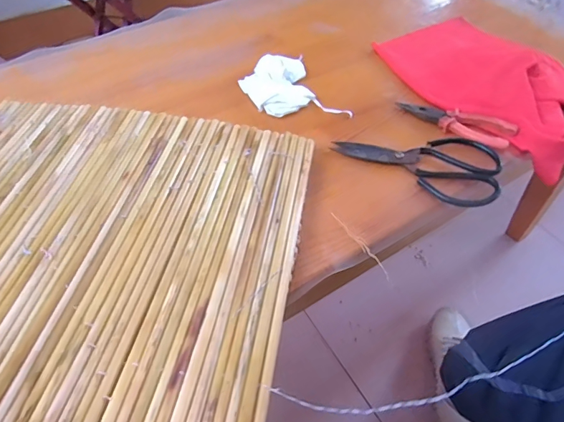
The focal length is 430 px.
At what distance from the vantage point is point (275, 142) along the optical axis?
52.6cm

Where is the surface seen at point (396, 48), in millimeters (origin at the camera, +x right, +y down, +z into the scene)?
(184, -260, 686)

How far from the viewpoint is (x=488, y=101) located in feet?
1.832

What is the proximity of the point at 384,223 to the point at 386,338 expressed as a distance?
16.61 inches

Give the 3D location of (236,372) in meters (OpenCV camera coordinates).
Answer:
(-0.037, 0.132, 0.348)

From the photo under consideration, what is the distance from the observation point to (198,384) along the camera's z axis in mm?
343

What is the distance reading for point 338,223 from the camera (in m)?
0.473

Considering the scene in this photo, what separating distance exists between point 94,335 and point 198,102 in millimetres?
364

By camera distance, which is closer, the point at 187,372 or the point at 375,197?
the point at 187,372

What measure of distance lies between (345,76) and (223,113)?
194 mm

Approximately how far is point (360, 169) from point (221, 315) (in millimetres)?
254

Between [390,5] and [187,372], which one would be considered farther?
[390,5]

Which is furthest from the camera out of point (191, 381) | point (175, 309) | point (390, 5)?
point (390, 5)

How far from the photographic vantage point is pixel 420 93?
61.7 centimetres

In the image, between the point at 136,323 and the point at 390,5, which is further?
the point at 390,5

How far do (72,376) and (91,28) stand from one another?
1.230 m

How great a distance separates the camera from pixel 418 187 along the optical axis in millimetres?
511

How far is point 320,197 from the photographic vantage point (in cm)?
49.5

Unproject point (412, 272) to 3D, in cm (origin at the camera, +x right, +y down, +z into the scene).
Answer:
(27.7, 13.2, 91.0)

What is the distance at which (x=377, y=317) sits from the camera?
85.3 centimetres

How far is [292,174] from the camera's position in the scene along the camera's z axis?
0.489 metres

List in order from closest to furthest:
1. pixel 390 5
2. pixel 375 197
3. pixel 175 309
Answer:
pixel 175 309, pixel 375 197, pixel 390 5

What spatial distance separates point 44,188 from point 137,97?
0.669 feet
